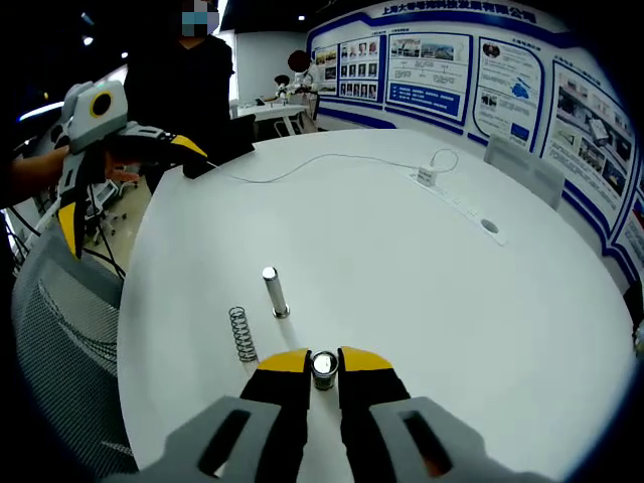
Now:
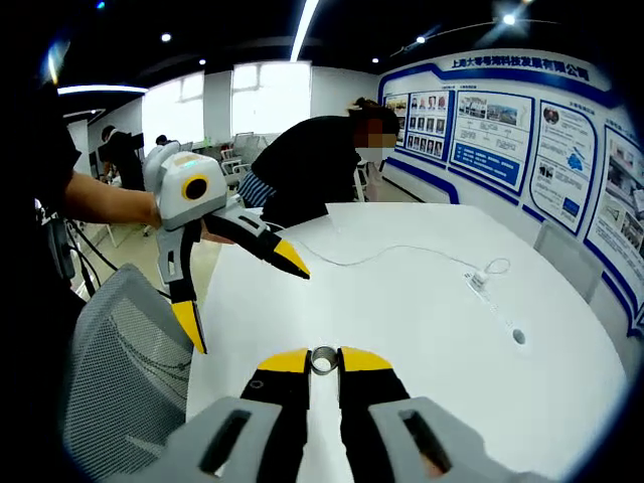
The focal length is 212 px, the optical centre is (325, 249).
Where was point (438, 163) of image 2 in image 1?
[374, 105]
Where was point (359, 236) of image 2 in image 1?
[286, 159]
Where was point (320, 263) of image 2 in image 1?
[244, 185]
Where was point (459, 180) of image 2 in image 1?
[397, 118]
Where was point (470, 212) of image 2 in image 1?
[407, 133]
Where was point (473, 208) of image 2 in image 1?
[411, 131]
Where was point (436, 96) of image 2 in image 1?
[366, 42]
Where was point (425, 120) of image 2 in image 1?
[356, 66]
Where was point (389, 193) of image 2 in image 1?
hidden
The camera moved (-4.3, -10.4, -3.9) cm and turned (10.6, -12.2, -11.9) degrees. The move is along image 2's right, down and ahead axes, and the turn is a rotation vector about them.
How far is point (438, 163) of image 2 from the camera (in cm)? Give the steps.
In image 1: (374, 105)
Lens distortion: too large to triangulate
Depth ≈ 254.2 cm
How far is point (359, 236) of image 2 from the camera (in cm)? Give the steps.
In image 1: (286, 159)
Lens distortion: too large to triangulate
Depth ≈ 58.2 cm
